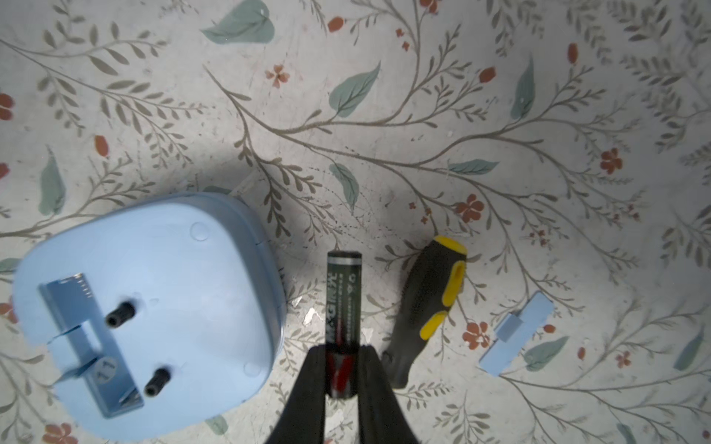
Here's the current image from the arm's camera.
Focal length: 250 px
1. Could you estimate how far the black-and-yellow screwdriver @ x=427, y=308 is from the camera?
About 12.6 cm.
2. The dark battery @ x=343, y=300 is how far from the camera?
I'd say 9.2 cm.
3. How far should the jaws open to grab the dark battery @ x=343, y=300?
It measures about 1.3 cm.
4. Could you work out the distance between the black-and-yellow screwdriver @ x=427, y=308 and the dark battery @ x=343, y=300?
roughly 5.6 cm
